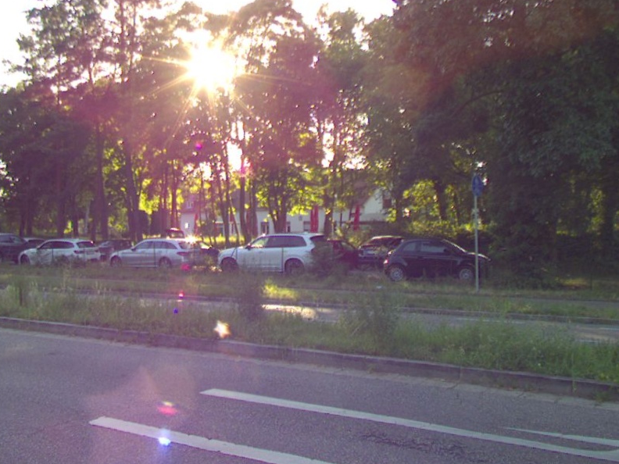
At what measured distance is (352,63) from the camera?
4819cm

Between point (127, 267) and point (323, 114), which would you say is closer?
point (127, 267)

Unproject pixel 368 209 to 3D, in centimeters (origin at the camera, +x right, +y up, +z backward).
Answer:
(567, 217, -8042)

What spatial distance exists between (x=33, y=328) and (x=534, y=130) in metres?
14.9

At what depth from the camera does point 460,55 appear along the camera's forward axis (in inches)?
817

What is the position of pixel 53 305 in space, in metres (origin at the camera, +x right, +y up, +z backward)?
(-4.35, -1.22, -12.79)

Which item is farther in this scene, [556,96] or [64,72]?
[64,72]

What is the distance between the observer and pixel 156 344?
970 centimetres

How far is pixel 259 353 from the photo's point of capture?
8989mm

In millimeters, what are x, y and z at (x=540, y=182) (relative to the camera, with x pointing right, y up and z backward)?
(6801, 1445, -24967)

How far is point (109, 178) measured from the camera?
2367 inches

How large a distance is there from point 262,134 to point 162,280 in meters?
17.3

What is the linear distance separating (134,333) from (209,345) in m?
1.26

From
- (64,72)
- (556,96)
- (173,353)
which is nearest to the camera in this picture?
(173,353)

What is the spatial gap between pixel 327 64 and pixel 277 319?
38714 millimetres

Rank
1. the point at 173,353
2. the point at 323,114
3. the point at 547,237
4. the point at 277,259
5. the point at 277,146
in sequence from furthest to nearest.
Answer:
the point at 323,114, the point at 277,146, the point at 277,259, the point at 547,237, the point at 173,353

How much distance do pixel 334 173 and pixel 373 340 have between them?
149 feet

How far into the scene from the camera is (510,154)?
25.8m

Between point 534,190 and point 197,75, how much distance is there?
25342mm

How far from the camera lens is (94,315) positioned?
11.2 metres

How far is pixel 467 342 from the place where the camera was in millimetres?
8651

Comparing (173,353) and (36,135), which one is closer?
(173,353)

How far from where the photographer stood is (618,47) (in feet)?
68.6
